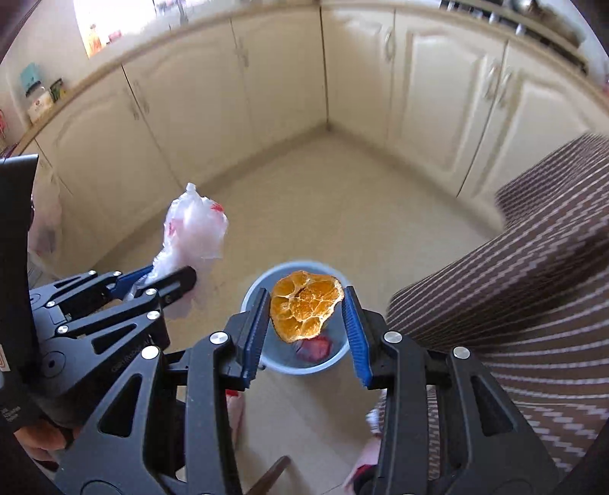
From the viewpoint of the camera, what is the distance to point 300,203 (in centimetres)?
96.5

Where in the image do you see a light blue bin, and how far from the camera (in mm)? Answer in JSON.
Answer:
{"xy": [342, 352], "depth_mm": 397}

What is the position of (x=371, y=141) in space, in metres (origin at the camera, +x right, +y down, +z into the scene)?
(0.318, -0.450, 1.050)

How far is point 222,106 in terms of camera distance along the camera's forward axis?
2.636 ft

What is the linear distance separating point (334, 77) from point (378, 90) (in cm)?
26.3

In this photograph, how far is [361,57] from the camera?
754mm

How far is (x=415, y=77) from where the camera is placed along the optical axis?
0.634 meters

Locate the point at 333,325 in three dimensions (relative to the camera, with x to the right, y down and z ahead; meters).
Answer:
(0.077, 0.258, 0.630)

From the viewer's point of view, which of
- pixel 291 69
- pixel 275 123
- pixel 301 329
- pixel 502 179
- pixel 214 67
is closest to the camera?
pixel 301 329

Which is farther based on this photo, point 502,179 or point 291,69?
point 291,69

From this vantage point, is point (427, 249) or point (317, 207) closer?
point (427, 249)

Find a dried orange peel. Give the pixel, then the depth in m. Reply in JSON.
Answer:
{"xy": [306, 304], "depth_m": 0.114}

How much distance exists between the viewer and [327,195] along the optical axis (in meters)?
0.981

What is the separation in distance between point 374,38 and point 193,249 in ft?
3.158

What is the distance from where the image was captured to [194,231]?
155 mm

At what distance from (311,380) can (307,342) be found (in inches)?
4.90

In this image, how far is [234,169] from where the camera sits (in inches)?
41.36

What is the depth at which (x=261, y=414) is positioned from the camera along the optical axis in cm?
51.8

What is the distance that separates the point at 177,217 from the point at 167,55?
0.797m
